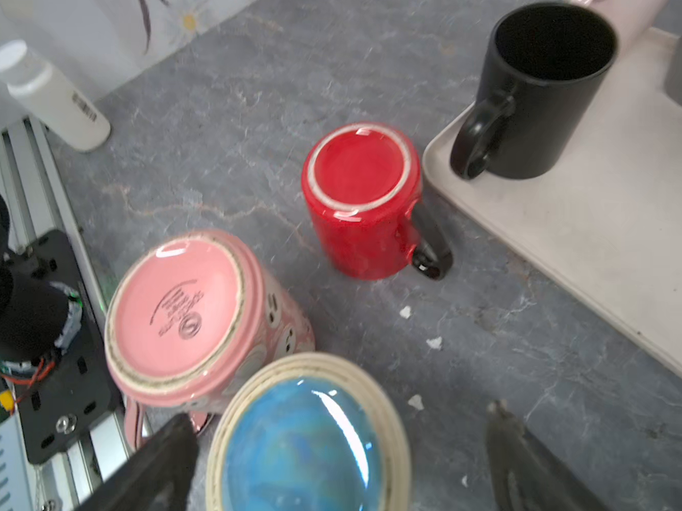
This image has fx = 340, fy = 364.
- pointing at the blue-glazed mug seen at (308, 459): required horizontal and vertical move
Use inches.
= 0.5 left and 1.9 down
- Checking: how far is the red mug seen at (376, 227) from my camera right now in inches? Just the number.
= 8.9
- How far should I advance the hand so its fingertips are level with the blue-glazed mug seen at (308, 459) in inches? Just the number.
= 0.9
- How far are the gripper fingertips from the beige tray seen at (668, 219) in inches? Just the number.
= 12.5
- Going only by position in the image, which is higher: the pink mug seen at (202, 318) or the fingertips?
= the pink mug seen at (202, 318)
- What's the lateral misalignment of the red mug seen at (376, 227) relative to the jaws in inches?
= 1.0 right
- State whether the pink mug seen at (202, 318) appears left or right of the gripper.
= left
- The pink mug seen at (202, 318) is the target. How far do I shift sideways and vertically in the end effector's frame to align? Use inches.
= 2.7 left and 0.9 down
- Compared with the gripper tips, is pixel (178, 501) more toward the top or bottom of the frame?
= bottom
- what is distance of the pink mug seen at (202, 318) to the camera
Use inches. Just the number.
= 6.9
